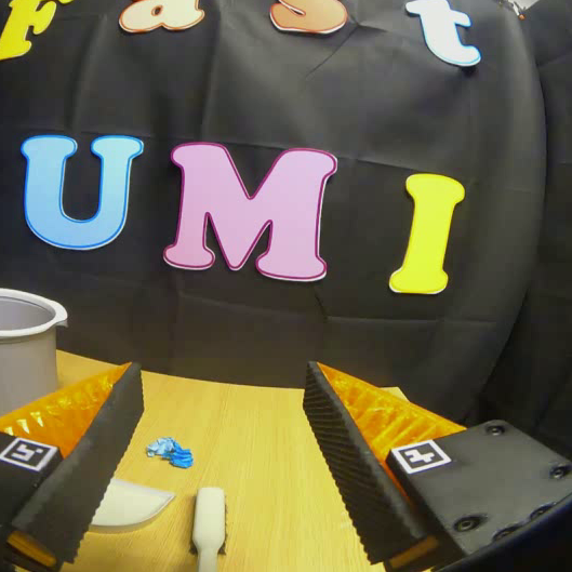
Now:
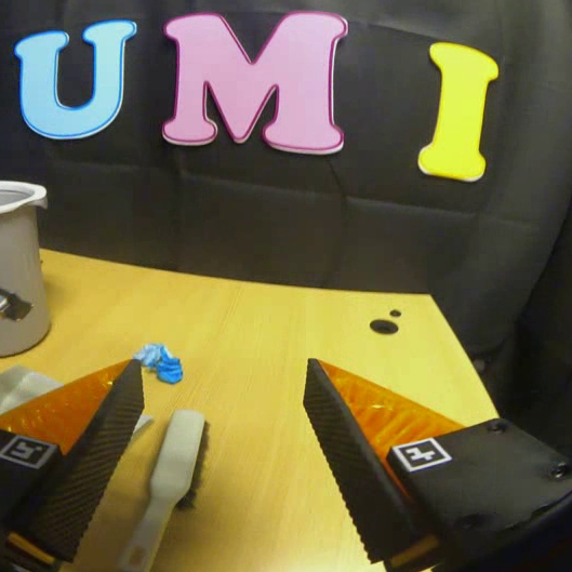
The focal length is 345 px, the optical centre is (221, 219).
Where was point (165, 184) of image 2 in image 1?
[163, 299]
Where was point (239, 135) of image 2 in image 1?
[234, 264]
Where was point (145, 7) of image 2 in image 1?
[153, 125]
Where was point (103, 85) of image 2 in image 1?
[108, 202]
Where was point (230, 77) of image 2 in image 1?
[230, 210]
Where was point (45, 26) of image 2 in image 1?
[54, 126]
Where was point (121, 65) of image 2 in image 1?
[127, 184]
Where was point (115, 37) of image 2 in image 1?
[122, 154]
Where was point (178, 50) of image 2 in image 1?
[183, 178]
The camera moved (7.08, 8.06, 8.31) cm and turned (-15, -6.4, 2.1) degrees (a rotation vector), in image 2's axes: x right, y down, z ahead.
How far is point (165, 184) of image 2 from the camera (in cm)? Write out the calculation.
In image 1: (163, 299)
Lens distortion: too large to triangulate
Depth ≈ 64.1 cm
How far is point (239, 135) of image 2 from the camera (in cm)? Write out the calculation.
In image 1: (234, 264)
Lens distortion: too large to triangulate
Depth ≈ 57.8 cm
